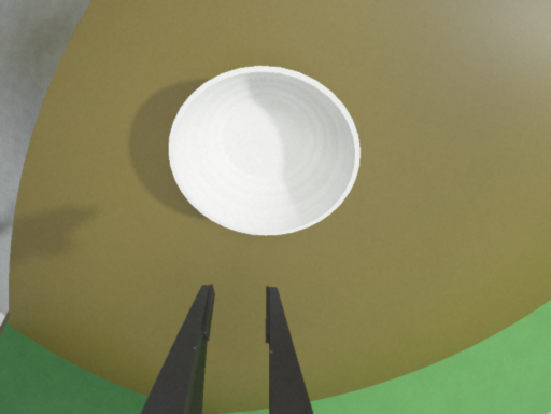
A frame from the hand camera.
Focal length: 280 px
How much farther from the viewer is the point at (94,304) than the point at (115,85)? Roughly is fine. 8 inches
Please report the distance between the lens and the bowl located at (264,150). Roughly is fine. 8 inches
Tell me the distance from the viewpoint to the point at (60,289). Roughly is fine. 14 inches
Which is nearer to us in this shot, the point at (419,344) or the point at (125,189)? the point at (125,189)
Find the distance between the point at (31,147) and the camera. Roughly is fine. 8 inches
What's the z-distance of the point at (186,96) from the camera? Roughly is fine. 7 inches
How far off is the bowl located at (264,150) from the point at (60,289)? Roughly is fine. 16 inches
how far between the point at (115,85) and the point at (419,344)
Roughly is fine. 22 inches
